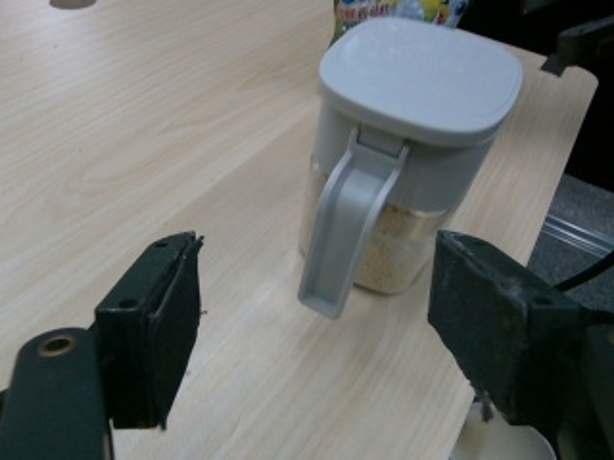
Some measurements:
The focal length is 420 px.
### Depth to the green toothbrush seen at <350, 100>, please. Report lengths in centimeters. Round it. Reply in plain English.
I don't see a green toothbrush.

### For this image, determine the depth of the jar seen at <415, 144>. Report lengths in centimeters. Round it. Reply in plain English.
About 15cm from the camera.

